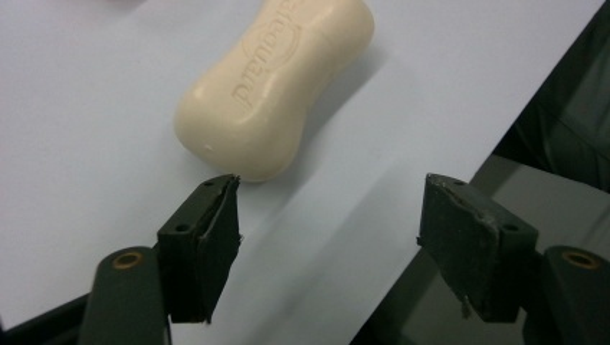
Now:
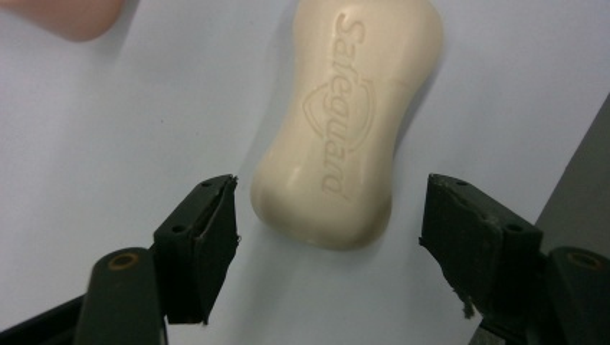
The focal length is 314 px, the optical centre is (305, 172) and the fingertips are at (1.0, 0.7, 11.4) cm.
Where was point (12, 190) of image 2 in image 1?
out of view
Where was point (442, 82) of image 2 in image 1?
[375, 82]
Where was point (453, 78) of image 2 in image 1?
[385, 81]
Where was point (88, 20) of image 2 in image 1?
out of view
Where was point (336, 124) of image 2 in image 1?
[263, 50]
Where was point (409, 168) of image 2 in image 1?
[335, 145]
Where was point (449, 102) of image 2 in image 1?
[378, 98]
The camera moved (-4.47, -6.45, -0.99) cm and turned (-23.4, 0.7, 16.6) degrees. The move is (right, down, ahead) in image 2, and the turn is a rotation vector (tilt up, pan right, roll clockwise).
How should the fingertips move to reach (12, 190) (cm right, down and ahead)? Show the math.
Match in image 1: out of view, so can't triangulate
Depth ≈ 14.5 cm
Right of the camera ≈ -13.7 cm
Down from the camera ≈ 0.8 cm
Offset = (right, down, depth) − fingertips = (-13.7, 0.8, 14.5) − (1.0, 0.7, 11.4) = (-14.7, 0.1, 3.1) cm
Is that point where the fingertips would close? no
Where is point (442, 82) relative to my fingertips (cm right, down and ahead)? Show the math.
Match in image 1: (375, 82)
Lens distortion: small
Without the rotation = (375, 82) rotated by (23.4, -0.7, -16.6) degrees = (331, -106)
Disparity in y = -106 − 82 = -188 px
Pixels from centre = -106 − 172 = -278 px
Depth = (focal length × move down − pixels from centre × move ahead) ÷ disparity = (314 × (-6.45) − (-278) × (-0.99)) ÷ (-188) = (-2025.3 − 275.22) ÷ (-188) = -2300.52 ÷ (-188) = 12.2 cm
Right of the camera = (x − centre x) × depth ÷ focal length = (442 − 305) × 12.2 ÷ 314 = 5.3 cm
Down from the camera = (y − centre y) × depth ÷ focal length = (82 − 172) × 12.2 ÷ 314 = -3.5 cm
Offset = (right, down, depth) − fingertips = (5.3, -3.5, 12.2) − (1.0, 0.7, 11.4) = (4.3, -4.2, 0.8) cm
Is that point where the fingertips would close? no
